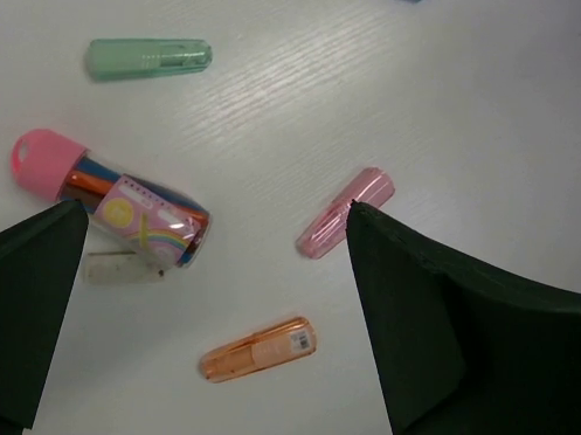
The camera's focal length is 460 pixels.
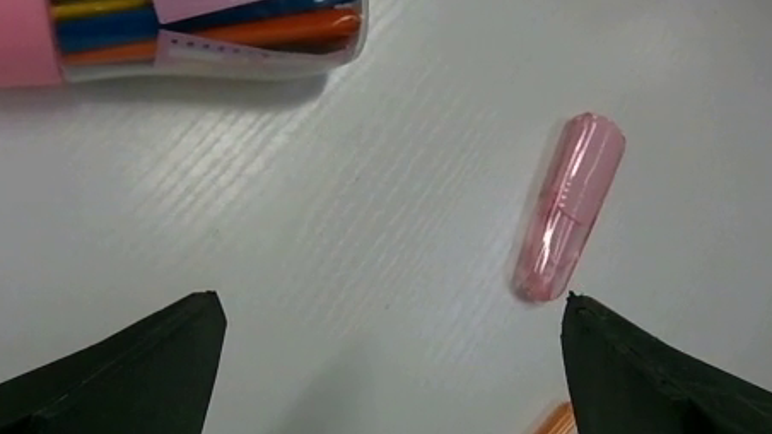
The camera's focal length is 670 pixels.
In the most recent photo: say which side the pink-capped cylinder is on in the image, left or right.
right
